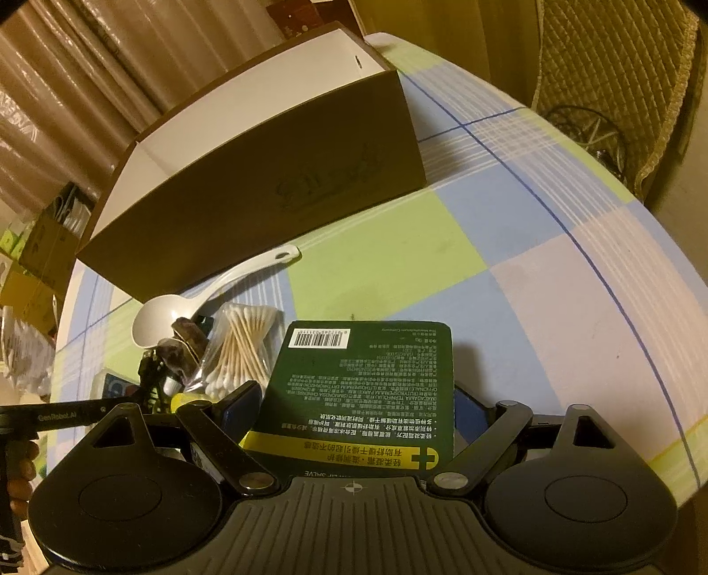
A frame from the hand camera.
1. Given the point at (492, 280) and the point at (340, 475), return the one closer to the camera.
the point at (340, 475)
2. Is the point at (372, 202) less than 390mm out from the lens? True or false?
true
3. In this photo, does the point at (109, 140) lie less than 600mm from the point the shot was taken from? True or false?
false
4. Tell me by how much the point at (300, 24) is farther from the camera than the point at (564, 165). (Unit: mm)
134mm
5. What depth would a depth sensor at the camera report for the point at (278, 304), in mm?
271mm
6. What's the spatial distance between the point at (300, 24) and the point at (564, 165), in mm?
436mm
